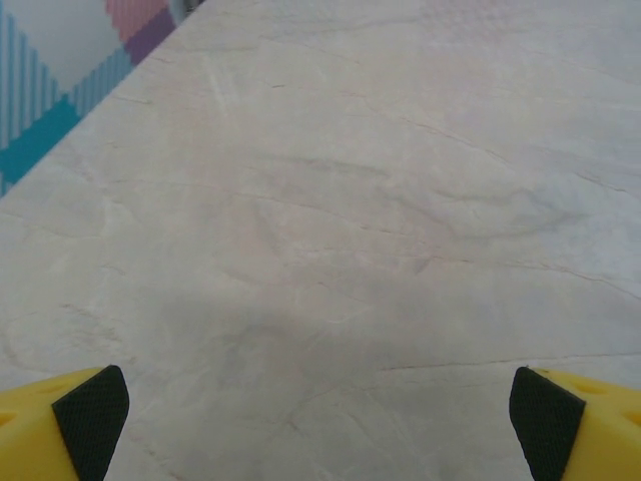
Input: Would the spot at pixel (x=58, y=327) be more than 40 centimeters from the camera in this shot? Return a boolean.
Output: False
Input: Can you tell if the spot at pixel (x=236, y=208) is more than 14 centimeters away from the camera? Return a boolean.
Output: True
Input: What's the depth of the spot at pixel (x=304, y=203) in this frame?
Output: Along the camera's viewing axis, the spot at pixel (x=304, y=203) is 21.5 centimeters out.
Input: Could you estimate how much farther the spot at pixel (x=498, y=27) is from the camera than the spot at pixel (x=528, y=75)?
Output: From the camera, the spot at pixel (x=498, y=27) is more distant than the spot at pixel (x=528, y=75) by 4.1 centimeters.
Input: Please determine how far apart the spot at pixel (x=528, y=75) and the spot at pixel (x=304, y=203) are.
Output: A string stretched from the spot at pixel (x=528, y=75) to the spot at pixel (x=304, y=203) would measure 18.2 centimeters.
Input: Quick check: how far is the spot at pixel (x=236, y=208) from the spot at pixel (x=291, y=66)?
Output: The straight-line distance between the spot at pixel (x=236, y=208) and the spot at pixel (x=291, y=66) is 14.7 centimeters.
